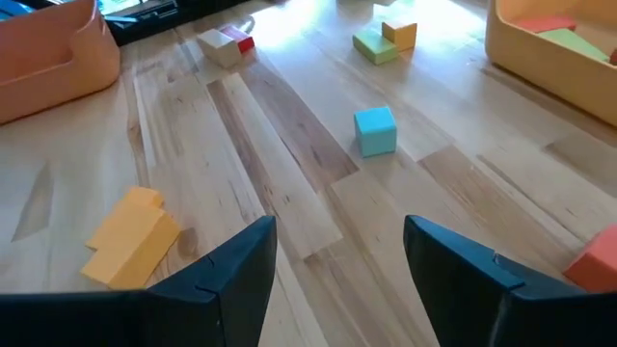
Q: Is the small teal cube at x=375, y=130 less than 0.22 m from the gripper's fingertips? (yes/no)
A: yes
